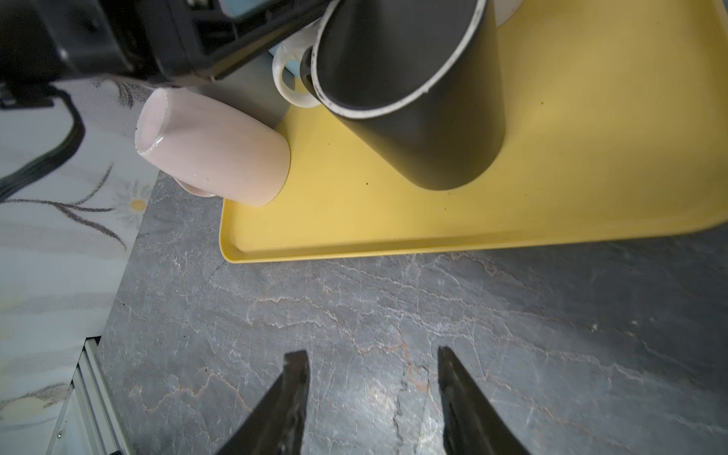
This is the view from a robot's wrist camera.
Which direction, left or right, would the mug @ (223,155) travel in this view if relocated farther from the gripper on the same side? -> left
From the camera's view, to sweep the mug away from the gripper, do you sweep to the left? -> yes
Would the horizontal pixel coordinate of the centre be smaller than that of the yellow tray @ (610,165)? -> yes
